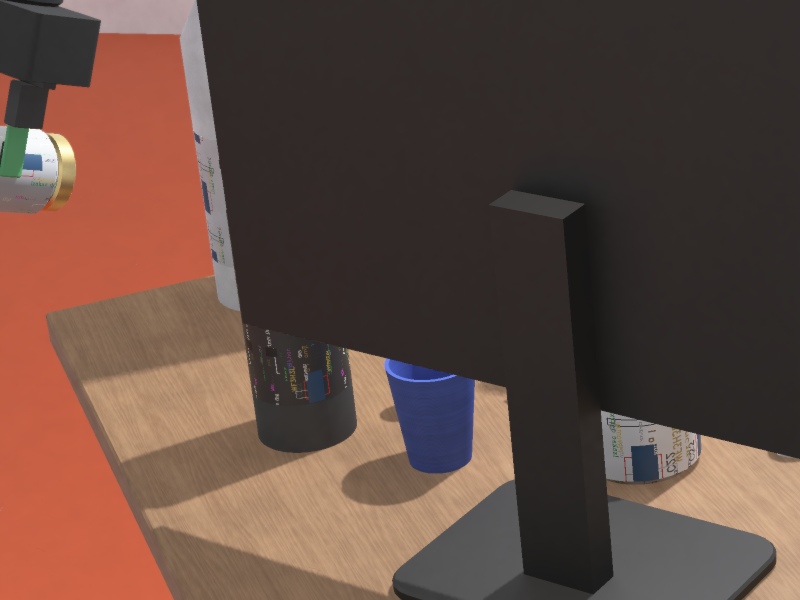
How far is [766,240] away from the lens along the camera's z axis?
4.928ft

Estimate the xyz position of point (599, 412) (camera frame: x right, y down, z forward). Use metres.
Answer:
(0.128, 0.072, 1.633)

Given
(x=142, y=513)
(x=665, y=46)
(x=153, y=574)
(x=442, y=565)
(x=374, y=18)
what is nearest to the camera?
(x=665, y=46)

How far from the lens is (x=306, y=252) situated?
68.42 inches

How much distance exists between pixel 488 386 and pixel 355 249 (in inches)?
11.69

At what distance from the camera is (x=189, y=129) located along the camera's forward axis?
5.025m

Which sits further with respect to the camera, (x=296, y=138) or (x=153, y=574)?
(x=153, y=574)

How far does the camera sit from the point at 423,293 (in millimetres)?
1688

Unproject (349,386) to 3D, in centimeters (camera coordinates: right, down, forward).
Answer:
(-3.8, 6.5, 191.2)

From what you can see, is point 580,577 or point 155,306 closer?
point 580,577

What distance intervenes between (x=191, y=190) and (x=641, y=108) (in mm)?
3270

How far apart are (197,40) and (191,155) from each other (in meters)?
2.870

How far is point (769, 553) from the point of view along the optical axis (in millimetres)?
1693

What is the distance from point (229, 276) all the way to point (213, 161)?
105mm

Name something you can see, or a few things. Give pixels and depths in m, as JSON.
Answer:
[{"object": "cup", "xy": [433, 416], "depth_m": 1.828}]

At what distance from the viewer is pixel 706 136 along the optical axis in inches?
58.94

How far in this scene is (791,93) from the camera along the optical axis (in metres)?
1.449

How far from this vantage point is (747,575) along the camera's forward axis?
1.672m
